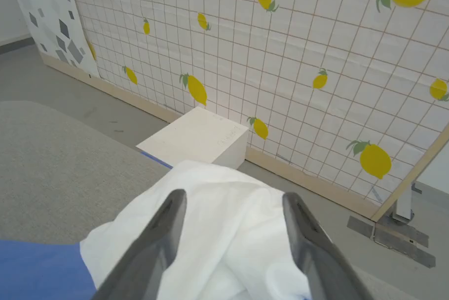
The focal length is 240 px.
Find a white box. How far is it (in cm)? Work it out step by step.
Location: (197, 137)
Opposite edges: (153, 134), (246, 139)
Size in the image = √((246 - 153)² + (139 - 134)²) = 93 px
True size ≈ 29.8 cm
Distance = focal length × true size / size in the image = 240 × 29.8 / 93 = 76.9 cm
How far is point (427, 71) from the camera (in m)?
0.47
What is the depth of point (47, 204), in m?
0.28
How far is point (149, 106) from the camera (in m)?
1.04
